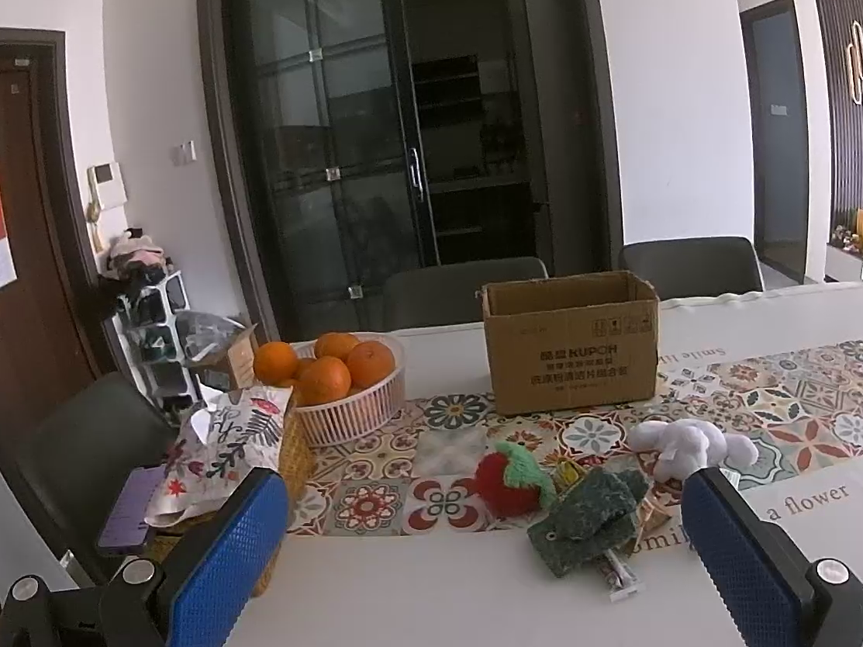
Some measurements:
The dark green knitted toy doesn't move. Which direction in the frame, up or down, does the open cardboard box near (572, 344) have to travel to reach it?
A: down B: up

A

How does the dark green knitted toy compare with the open cardboard box near (572, 344) in distance from the camera? Choose closer or farther.
A: closer B: farther

A

Looking through the camera, how would the red plush strawberry near (507, 484) have to move, left/right, up/down and forward/back, to end up at the dark green knitted toy near (588, 518)?
A: left 0.072 m, then down 0.018 m, then back 0.053 m B: right 0.072 m, then down 0.018 m, then back 0.053 m

B

Someone wants to drag the red plush strawberry near (507, 484) to the white plush animal. Do they drag it right or left in the picture?
A: right B: left

A

Does the open cardboard box near (572, 344) span more than 0.5 m in width?
A: Yes B: No

B

Using the wrist camera's axes, express the position of the open cardboard box near (572, 344) relative to the white plush animal near (683, 448) as left/right, up/down and forward/back distances.
A: right 0.096 m, then up 0.107 m, then forward 0.149 m B: left 0.096 m, then up 0.107 m, then forward 0.149 m C: right 0.096 m, then down 0.107 m, then forward 0.149 m D: left 0.096 m, then down 0.107 m, then forward 0.149 m

B

